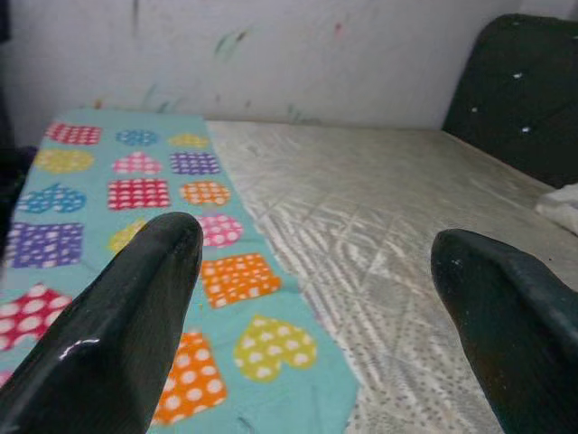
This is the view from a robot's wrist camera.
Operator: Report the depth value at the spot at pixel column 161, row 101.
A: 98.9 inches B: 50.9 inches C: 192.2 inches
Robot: B
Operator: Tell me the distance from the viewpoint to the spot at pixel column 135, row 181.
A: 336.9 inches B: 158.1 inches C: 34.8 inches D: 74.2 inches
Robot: C
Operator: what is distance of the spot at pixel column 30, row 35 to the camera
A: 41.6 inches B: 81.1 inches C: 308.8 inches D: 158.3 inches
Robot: A
